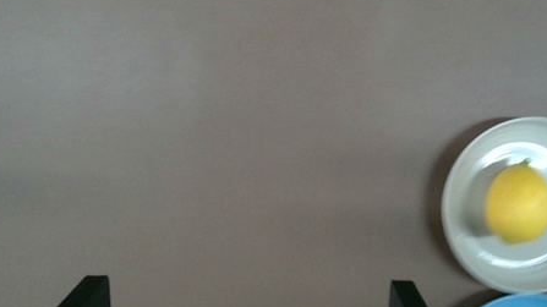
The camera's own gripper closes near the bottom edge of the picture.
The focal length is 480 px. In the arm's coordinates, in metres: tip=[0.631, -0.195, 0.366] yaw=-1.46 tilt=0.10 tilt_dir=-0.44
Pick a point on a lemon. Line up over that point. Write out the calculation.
Lemon: pixel (519, 198)
Spot straight below the gripper: (254, 179)
Gap right in the image ≈ 0.268 m
Gap up in the image ≈ -0.018 m
Image right, in the arm's axes = (cos(yaw), sin(yaw)) = (cos(-1.46), sin(-1.46)) = (0.111, -0.994)
Image up, in the arm's axes = (-sin(yaw), cos(yaw)) = (0.994, 0.111)
Move = gap right · image right + gap up · image up = 0.268 · (0.111, -0.994) + (-0.018) · (0.994, 0.111) = (0.012, -0.268) m
New position = tip + move = (0.631, -0.195) + (0.012, -0.268) = (0.643, -0.463) m
Distance to move = √(0.012² + (-0.268)²) = 0.268 m
Already lined up (within 0.02 m)? 0.268 ≥ 0.02, so no
